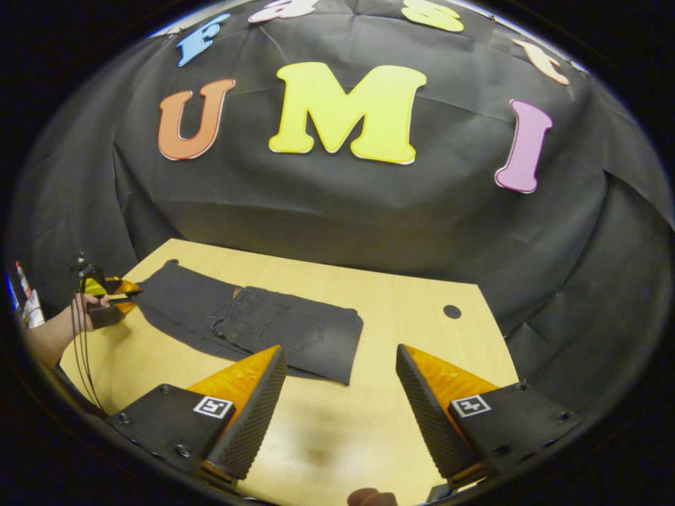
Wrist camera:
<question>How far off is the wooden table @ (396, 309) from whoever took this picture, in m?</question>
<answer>about 0.539 metres</answer>
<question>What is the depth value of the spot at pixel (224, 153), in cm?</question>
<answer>about 50.1 centimetres</answer>
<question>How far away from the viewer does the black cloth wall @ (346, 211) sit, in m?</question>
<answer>about 0.563 metres</answer>
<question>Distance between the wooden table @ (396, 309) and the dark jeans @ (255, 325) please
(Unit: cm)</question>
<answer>about 33.9 centimetres</answer>
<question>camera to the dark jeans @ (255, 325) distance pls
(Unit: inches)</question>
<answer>about 16.1 inches</answer>
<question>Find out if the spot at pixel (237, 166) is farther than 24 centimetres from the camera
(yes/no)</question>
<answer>yes</answer>
